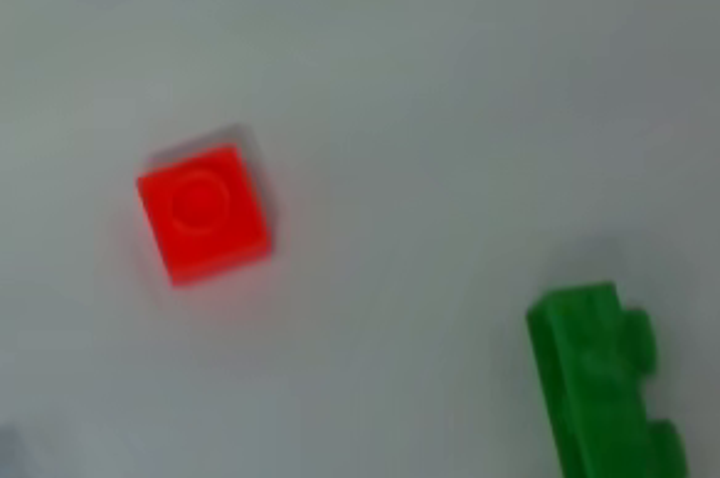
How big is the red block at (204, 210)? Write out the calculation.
Actual size ≈ 1.7 cm
Endpoints: (187, 161), (225, 270)
Size in the image = sqrt((225 - 187)^2 + (270 - 161)^2) = 115 px
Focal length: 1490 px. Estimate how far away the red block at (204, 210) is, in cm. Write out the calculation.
Distance from the camera = focal length * actual size / size in the image = 1490 * 1.7 / 115 = 22.0 cm
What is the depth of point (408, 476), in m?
0.210
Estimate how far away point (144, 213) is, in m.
0.222
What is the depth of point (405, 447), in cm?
21.1
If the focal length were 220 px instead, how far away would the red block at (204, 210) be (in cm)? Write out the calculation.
Distance from the camera = focal length * actual size / size in the image = 220 * 1.7 / 115 = 3.3 cm
